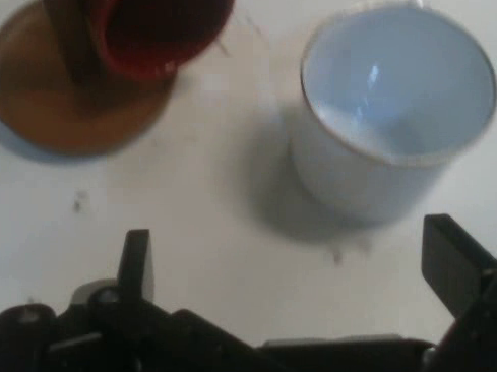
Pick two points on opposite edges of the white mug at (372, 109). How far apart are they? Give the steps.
Physical size ~ 13.7 cm
Edges: (303, 183), (456, 23)
Apparent size = sqrt((456 - 303)**2 + (183 - 23)**2) = 221 px
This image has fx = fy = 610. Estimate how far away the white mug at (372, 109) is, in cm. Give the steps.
Distance from the camera = focal length * physical size / apparent size = 610 * 13.7 / 221 = 37.8 cm
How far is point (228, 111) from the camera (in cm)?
45.4
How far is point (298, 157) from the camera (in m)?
0.409
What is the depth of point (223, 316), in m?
0.382
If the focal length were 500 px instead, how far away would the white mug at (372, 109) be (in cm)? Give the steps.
Distance from the camera = focal length * physical size / apparent size = 500 * 13.7 / 221 = 31.0 cm
